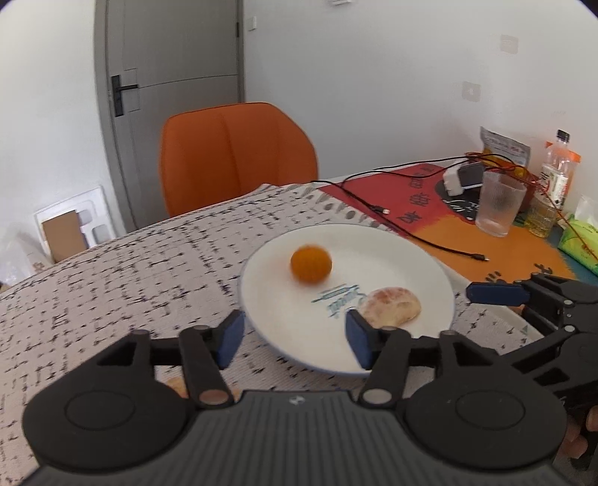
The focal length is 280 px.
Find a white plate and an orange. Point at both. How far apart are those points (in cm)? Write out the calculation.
White plate: pixel (299, 317), depth ≈ 25.6 cm
Orange: pixel (310, 262), depth ≈ 28.1 cm
Offset in the image plane ≈ 5.3 cm
Depth offset = 28.1 - 25.6 = 2.5 cm
Distance = sqrt(offset in the image plane^2 + depth offset^2) = sqrt(5.3^2 + 2.5^2) = 5.9 cm
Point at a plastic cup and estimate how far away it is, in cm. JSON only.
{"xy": [501, 194], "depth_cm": 36.2}
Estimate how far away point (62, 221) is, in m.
1.117
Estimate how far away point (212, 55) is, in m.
1.275
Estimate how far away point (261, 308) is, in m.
0.236
